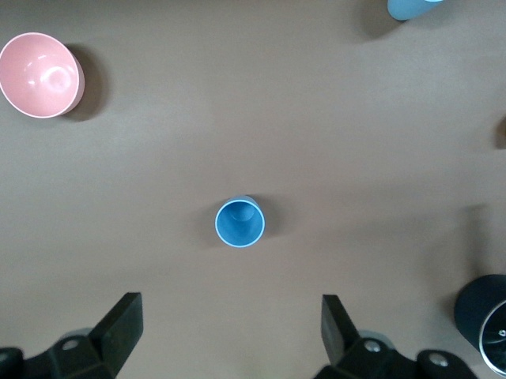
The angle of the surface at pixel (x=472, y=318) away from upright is 8°.
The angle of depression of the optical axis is 80°.
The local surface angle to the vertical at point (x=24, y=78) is 42°.
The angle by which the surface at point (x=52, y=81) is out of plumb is 78°.
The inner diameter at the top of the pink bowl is 5 inches.
